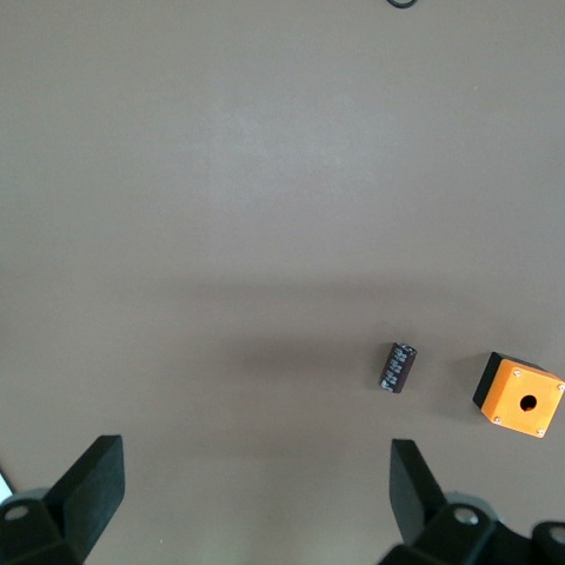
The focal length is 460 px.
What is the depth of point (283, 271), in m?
0.597
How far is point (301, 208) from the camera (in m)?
0.583
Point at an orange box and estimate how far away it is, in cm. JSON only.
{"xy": [520, 394], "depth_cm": 55.6}
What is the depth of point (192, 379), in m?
0.625
